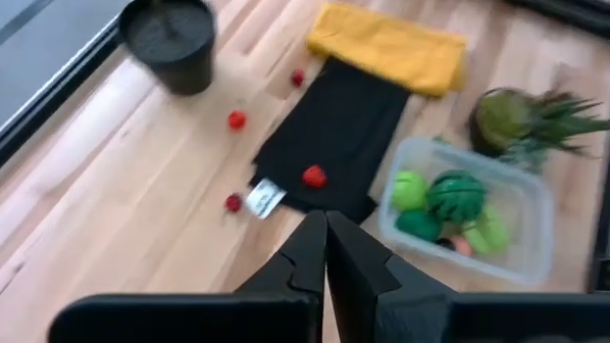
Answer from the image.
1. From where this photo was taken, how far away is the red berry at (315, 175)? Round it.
42 cm
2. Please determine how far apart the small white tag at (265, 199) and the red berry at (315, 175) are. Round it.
7 cm
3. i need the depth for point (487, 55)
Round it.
55 cm
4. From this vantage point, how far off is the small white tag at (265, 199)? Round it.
42 cm
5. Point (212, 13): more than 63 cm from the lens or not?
no
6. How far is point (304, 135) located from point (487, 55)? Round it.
34 cm
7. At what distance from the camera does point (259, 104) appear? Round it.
48 cm
